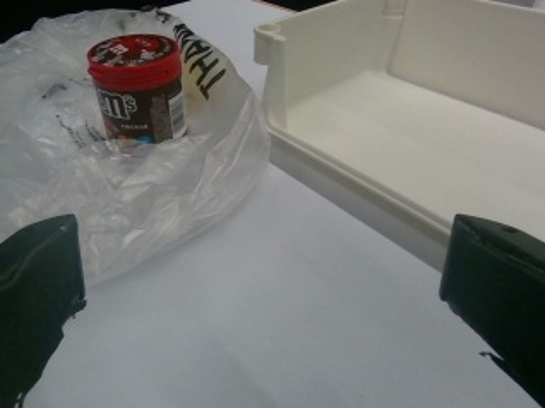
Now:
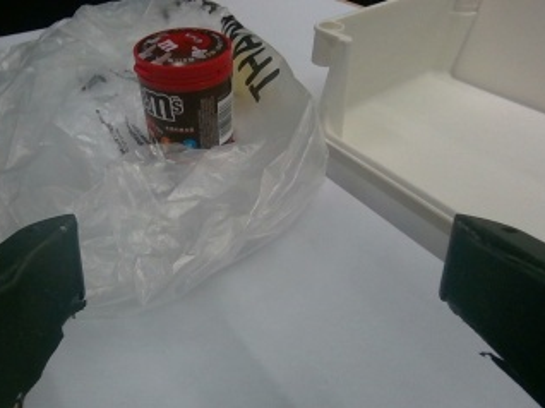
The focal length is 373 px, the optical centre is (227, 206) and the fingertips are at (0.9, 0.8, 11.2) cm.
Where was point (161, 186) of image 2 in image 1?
[117, 176]
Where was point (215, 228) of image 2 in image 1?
[163, 207]
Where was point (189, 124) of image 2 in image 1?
[143, 122]
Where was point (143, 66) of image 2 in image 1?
[96, 68]
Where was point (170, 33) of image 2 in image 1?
[122, 39]
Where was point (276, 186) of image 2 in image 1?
[219, 167]
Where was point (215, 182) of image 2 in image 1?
[165, 170]
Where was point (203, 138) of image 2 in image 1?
[157, 134]
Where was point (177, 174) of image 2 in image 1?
[132, 165]
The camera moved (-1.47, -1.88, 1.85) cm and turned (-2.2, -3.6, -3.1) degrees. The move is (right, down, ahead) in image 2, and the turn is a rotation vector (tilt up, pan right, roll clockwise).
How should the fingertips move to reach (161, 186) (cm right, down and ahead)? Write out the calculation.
Same point in image 1: (117, 176)
Lens distortion: small
With the camera's turn undone = (117, 176) rotated by (2.2, 3.6, 3.1) degrees = (144, 157)
Shift in y = 157 − 186 = -29 px
Pixels from centre = 157 − 206 = -49 px
Depth = (focal length × move down − pixels from centre × move ahead) / shift = (373 × (-1.88) − (-49) × 1.85) / (-29) = (-701.24 − (-90.65)) / (-29) = -610.59 / (-29) = 21.1 cm
Right of the camera = (x − centre x) × depth / focal length = (161 − 227) × 21.1 / 373 = -3.7 cm
Down from the camera = (y − centre y) × depth / focal length = (186 − 206) × 21.1 / 373 = -1.1 cm
From the fingertips = (right, down, depth) − fingertips = (-3.7, -1.1, 21.1) − (0.9, 0.8, 11.2) = (-4.6, -1.9, 9.9) cm
Would the fingertips close on that exact spot? no
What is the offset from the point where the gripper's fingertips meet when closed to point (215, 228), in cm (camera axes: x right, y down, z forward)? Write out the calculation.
Same point in image 1: (163, 207)
Lens distortion: small
With the camera's turn undone = (163, 207) rotated by (2.2, 3.6, 3.1) degrees = (187, 190)
Shift in y = 190 − 228 = -38 px
Pixels from centre = 190 − 206 = -16 px
Depth = (focal length × move down − pixels from centre × move ahead) / shift = (373 × (-1.88) − (-16) × 1.85) / (-38) = (-701.24 − (-29.6)) / (-38) = -671.64 / (-38) = 17.7 cm
Right of the camera = (x − centre x) × depth / focal length = (215 − 227) × 17.7 / 373 = -0.6 cm
Down from the camera = (y − centre y) × depth / focal length = (228 − 206) × 17.7 / 373 = 1.0 cm
From the fingertips = (right, down, depth) − fingertips = (-0.6, 1.0, 17.7) − (0.9, 0.8, 11.2) = (-1.5, 0.2, 6.5) cm
Would the fingertips close on that exact spot? no
